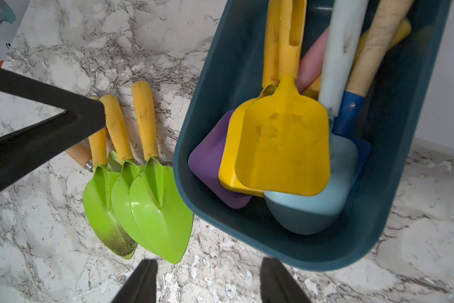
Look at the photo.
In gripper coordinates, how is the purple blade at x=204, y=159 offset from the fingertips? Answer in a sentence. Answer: The TCP reaches the purple blade at x=204, y=159 after a tool-frame translation of 0.1 centimetres right, 2.9 centimetres down and 13.6 centimetres forward.
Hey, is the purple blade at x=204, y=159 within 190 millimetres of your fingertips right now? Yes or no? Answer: Yes
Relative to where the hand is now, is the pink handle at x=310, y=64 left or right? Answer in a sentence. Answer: From the hand's current position, the pink handle at x=310, y=64 is to the right.
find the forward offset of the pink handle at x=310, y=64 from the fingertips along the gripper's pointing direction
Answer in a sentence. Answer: The gripper's remaining advance to be level with the pink handle at x=310, y=64 is 16.2 centimetres.
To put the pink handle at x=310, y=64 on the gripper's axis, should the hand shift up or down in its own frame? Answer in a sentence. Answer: In the gripper's frame, the vertical direction toward the pink handle at x=310, y=64 is up.
